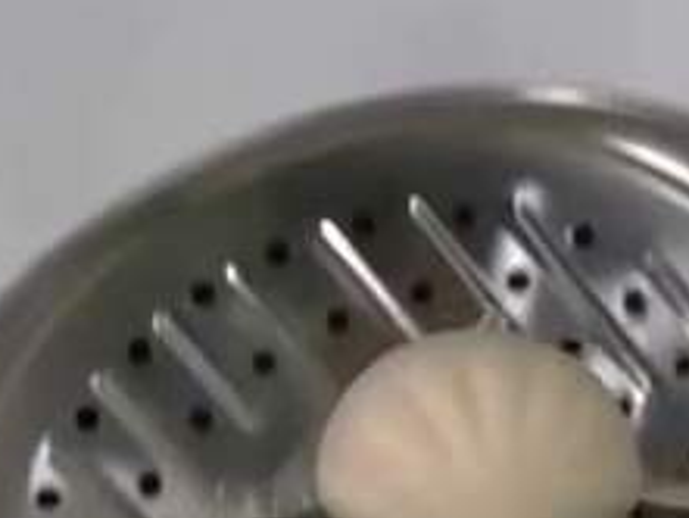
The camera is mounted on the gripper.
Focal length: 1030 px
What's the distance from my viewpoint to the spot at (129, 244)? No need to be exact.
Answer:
Approximately 22 cm.
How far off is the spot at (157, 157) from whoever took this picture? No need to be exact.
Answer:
43 cm.
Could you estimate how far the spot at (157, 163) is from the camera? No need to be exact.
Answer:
Somewhere near 43 cm.
